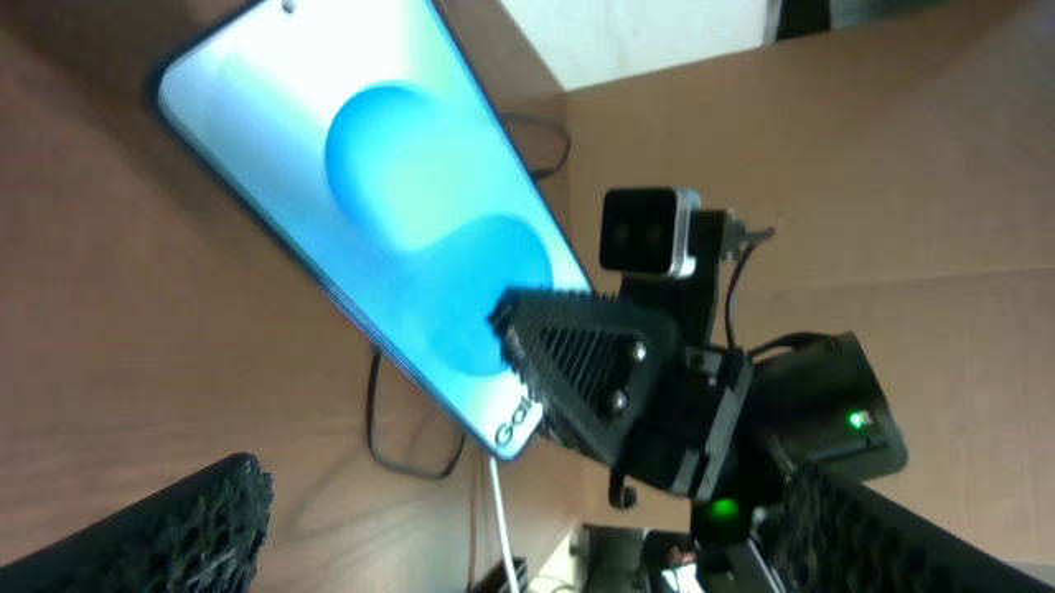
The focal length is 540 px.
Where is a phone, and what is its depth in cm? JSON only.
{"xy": [323, 101], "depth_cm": 12.7}
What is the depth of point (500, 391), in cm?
18.6
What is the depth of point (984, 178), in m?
0.792
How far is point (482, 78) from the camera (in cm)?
67.6
